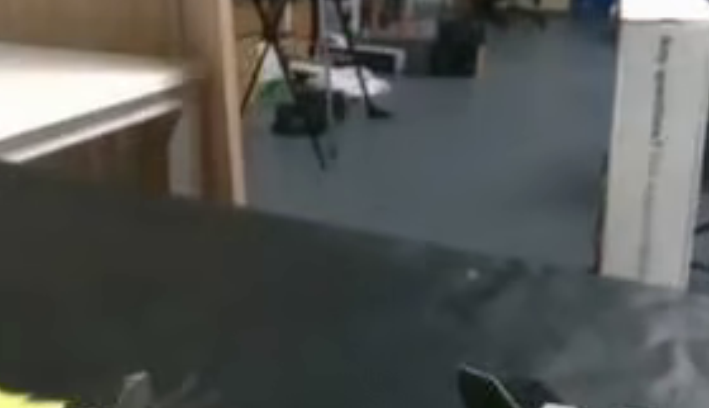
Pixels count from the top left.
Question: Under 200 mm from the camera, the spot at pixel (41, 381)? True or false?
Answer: False.

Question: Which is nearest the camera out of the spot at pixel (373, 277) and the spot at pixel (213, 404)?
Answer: The spot at pixel (213, 404).

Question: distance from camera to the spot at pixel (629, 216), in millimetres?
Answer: Roughly 1182 mm.

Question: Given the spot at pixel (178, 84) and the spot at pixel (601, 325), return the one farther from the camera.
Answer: The spot at pixel (178, 84).

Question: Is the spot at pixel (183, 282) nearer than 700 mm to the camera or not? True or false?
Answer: True.

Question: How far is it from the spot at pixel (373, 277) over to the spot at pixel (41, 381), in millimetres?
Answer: Roughly 221 mm.

